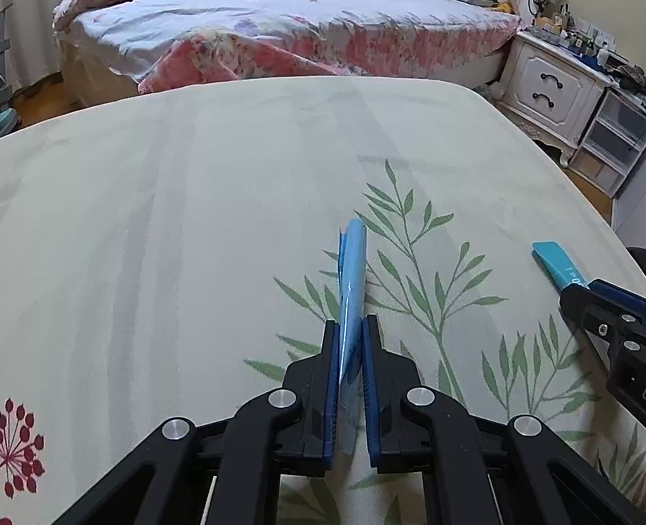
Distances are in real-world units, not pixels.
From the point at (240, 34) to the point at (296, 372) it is 18 inches.
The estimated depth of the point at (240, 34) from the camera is 15 inches.
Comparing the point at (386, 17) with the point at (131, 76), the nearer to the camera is the point at (131, 76).
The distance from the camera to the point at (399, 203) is 7 inches.
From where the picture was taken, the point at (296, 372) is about 4 inches away.
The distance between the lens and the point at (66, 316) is 5 inches.
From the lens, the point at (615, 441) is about 4 inches away.
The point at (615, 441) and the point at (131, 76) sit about 29 inches from each other.
